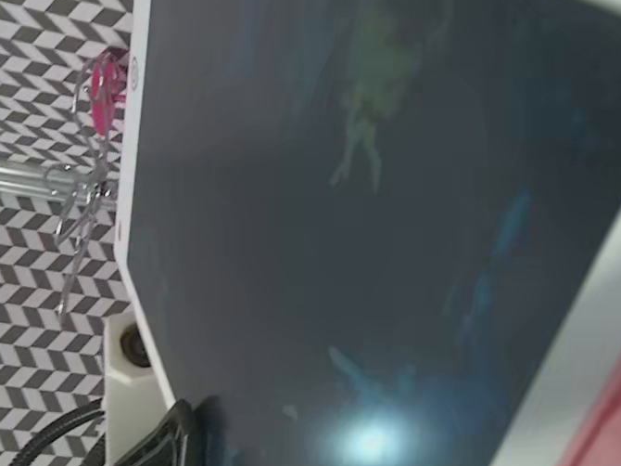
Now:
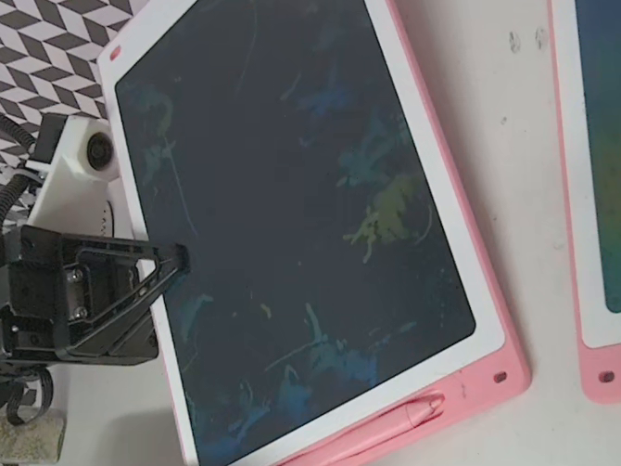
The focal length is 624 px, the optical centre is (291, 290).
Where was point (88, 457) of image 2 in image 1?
hidden
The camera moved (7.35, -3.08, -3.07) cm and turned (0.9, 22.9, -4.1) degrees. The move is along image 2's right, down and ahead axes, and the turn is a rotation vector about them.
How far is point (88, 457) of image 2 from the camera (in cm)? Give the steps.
Same point in image 1: hidden, so can't triangulate
Estimated depth ≈ 51.4 cm
